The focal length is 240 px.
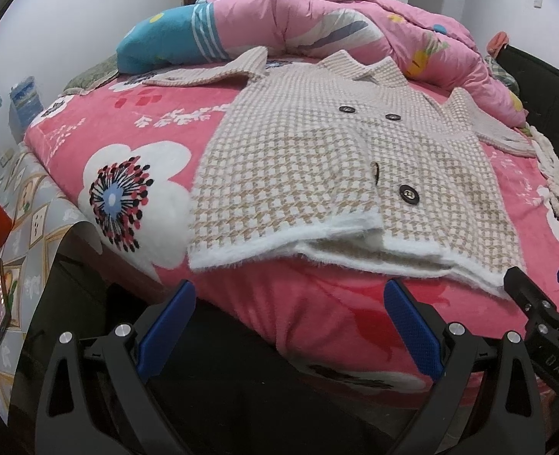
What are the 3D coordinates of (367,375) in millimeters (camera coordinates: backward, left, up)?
(-202, -91, -158)

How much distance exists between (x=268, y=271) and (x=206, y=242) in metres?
0.062

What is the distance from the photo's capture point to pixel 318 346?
0.202 metres

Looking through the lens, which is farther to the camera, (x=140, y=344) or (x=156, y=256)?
(x=156, y=256)

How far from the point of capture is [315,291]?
7.78 inches

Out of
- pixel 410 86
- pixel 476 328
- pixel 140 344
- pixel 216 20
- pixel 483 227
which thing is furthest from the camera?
pixel 410 86

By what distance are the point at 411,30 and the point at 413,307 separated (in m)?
0.843

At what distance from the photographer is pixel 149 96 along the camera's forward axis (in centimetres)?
43.3

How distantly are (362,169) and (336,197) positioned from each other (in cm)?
4.0

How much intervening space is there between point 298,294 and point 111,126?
0.464m

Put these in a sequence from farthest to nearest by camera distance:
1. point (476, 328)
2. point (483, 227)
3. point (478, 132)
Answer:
1. point (478, 132)
2. point (483, 227)
3. point (476, 328)

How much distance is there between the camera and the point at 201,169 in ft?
0.800

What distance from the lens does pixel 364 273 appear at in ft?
0.640

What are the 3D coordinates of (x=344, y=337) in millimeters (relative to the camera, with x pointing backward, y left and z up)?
(-191, -57, -100)

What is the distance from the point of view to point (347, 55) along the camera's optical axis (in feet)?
1.713

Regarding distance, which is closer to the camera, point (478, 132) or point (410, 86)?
point (478, 132)

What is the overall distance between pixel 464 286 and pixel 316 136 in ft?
0.775

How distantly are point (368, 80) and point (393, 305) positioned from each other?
0.617 m

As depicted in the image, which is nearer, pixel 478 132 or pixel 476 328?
pixel 476 328

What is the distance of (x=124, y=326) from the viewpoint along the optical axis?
6.8 centimetres

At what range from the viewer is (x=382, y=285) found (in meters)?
0.190

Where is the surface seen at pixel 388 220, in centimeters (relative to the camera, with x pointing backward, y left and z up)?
(-20.8, -10.3, 0.6)

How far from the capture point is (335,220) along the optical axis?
192 mm
